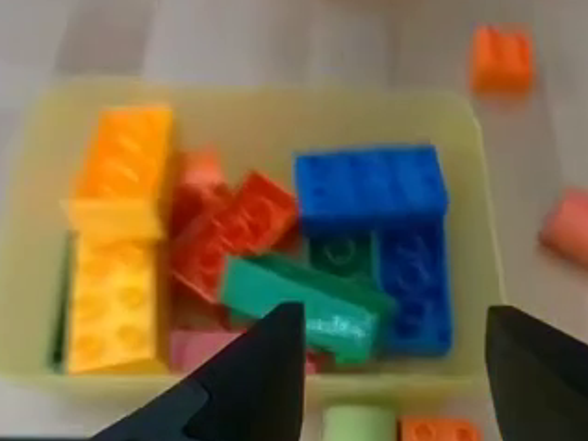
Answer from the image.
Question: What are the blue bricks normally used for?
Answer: They are toy building bricks used for putting structures together.

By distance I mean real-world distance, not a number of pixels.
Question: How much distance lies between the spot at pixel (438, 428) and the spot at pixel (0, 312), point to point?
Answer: about 0.169 m

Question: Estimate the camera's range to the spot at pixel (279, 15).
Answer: about 0.370 m

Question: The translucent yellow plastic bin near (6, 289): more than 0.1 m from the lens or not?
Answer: yes

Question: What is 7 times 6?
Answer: Forty-two

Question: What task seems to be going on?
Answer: The gripper seems to be picking up toy bricks or sorting them into a bin.

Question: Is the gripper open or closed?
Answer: It is open

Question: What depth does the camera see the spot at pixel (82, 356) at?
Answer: about 0.212 m

